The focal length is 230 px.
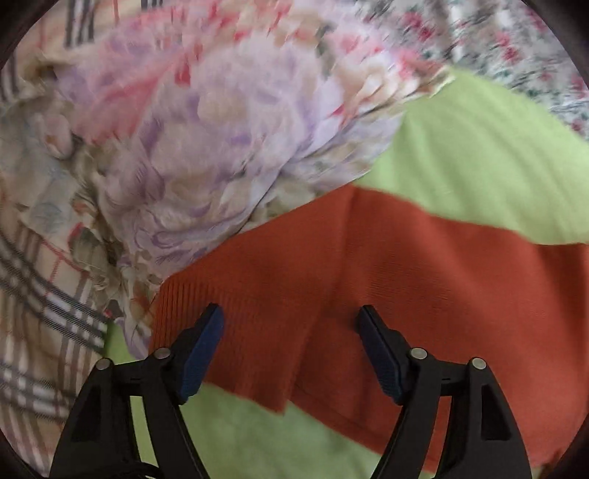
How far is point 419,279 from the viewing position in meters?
0.12

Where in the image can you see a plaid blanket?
[40, 313]

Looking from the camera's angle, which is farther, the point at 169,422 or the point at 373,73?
the point at 373,73

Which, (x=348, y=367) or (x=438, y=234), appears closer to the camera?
(x=348, y=367)

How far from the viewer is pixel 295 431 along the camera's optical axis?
0.322 ft

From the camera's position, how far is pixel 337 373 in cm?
11.2

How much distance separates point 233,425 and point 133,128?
0.19m

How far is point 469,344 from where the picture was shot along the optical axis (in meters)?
0.10

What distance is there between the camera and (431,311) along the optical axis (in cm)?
11.4

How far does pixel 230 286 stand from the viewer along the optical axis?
0.12m

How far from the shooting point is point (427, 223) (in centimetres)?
14.2

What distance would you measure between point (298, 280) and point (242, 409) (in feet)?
0.28

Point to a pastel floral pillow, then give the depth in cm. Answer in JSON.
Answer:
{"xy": [220, 147], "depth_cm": 13.7}

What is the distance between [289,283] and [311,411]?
0.08 meters

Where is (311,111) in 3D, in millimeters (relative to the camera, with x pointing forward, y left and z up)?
(160, -18, 109)

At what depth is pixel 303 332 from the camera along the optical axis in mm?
123

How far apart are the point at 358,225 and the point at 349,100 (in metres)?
0.13

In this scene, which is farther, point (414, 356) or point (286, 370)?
point (286, 370)

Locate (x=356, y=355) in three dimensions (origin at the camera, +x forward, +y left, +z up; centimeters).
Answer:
(11.4, -3.8, -6.1)
